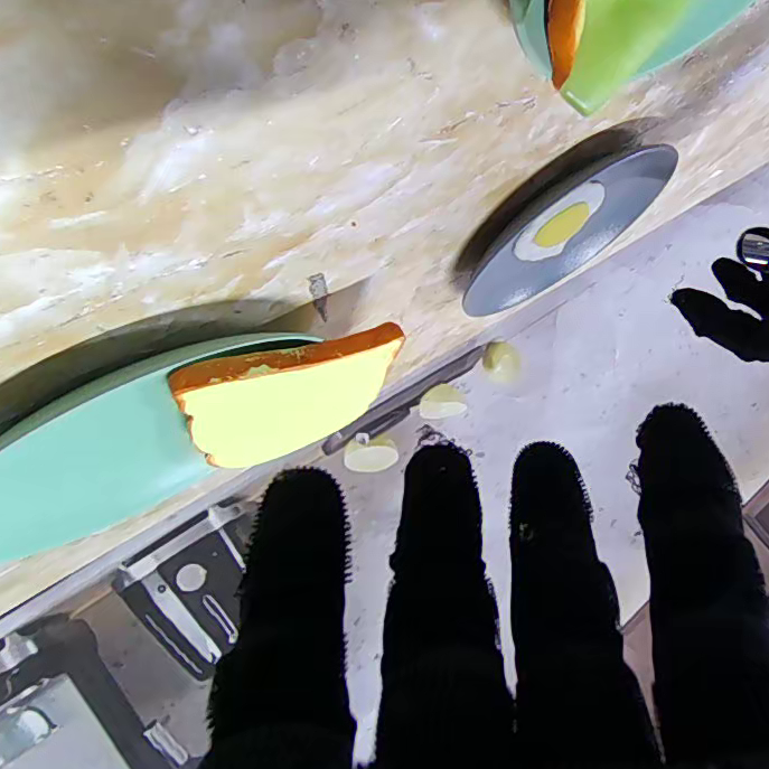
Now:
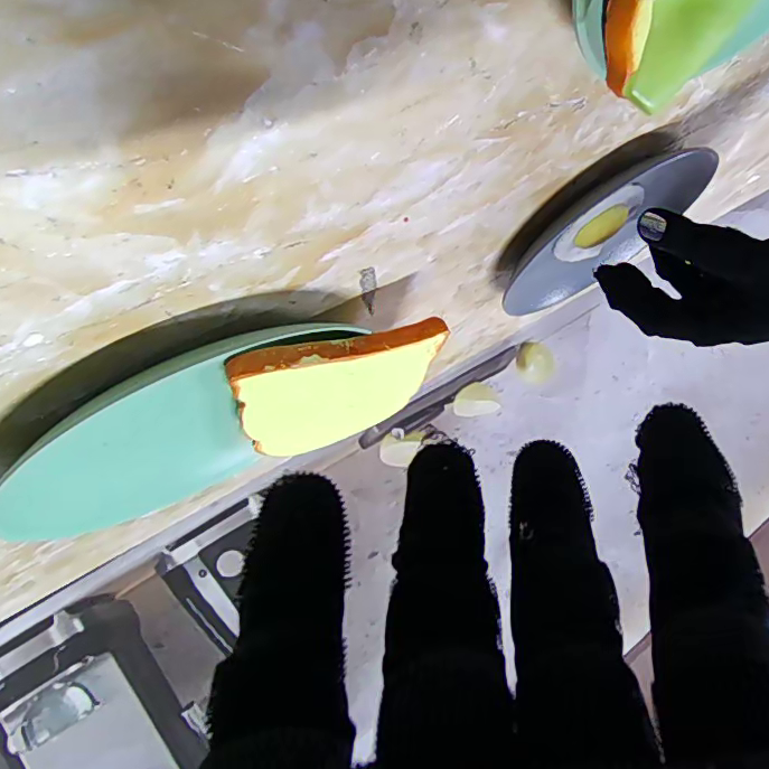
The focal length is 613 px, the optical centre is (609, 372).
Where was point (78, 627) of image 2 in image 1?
[32, 649]
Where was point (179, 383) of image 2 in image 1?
[118, 399]
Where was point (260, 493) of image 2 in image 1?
[220, 503]
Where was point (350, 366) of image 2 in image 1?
[304, 375]
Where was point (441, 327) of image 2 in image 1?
[396, 332]
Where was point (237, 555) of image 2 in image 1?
[198, 569]
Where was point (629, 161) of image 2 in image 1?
[587, 159]
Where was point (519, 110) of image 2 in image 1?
[466, 110]
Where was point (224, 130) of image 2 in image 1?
[143, 139]
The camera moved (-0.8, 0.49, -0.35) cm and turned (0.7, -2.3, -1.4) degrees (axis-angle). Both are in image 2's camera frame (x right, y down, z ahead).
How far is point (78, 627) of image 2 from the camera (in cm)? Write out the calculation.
In image 1: (32, 649)
Lens distortion: too large to triangulate
Depth ≈ 43.5 cm
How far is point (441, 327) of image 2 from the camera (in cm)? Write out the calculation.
In image 1: (396, 332)
Lens distortion: small
With the camera's turn undone = (396, 332) rotated by (-0.7, 2.3, 1.4) degrees = (424, 335)
Shift in x = 424 − 441 = -17 px
Pixels from centre = 424 − 609 = -185 px
Depth = (focal length × move right − pixels from centre × move ahead) ÷ shift = (613 × (-0.8) − (-185) × (-0.35)) ÷ (-17) = (-490.4 − 64.75) ÷ (-17) = -555.15 ÷ (-17) = 32.7 cm
